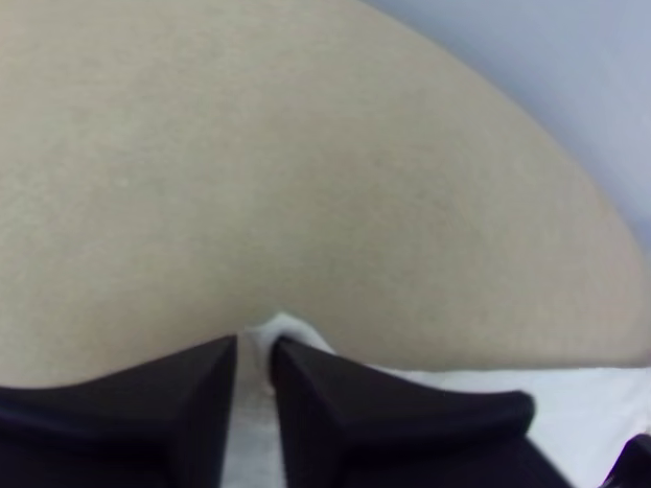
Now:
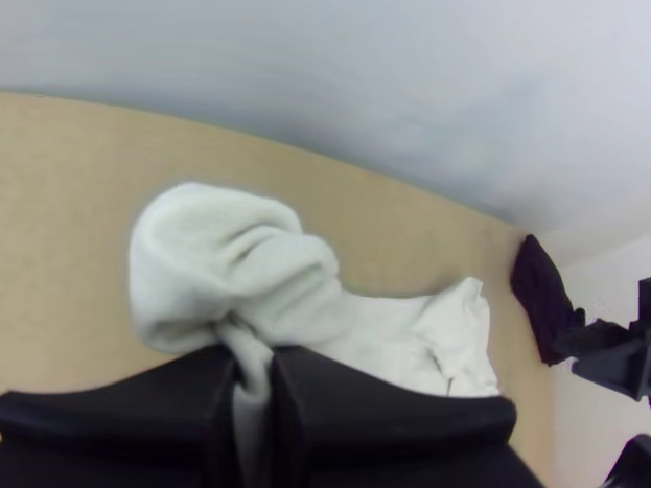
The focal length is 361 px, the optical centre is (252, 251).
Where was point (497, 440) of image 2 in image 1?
on the gripper
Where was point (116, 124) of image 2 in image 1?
[339, 14]
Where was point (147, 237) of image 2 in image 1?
moved
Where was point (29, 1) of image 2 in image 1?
out of view
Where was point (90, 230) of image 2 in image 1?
[297, 154]
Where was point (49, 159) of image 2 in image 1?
[225, 23]
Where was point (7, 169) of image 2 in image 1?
[143, 22]
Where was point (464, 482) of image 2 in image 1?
on the gripper
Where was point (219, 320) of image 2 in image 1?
moved
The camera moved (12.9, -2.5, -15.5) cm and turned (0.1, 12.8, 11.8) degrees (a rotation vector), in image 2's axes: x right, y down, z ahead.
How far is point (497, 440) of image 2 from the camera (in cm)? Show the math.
In image 1: it moves with the camera, so can't triangulate
Estimated depth ≈ 3.8 cm
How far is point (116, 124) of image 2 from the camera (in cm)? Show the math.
In image 1: (339, 14)
Lens distortion: too large to triangulate
Estimated depth ≈ 36.1 cm
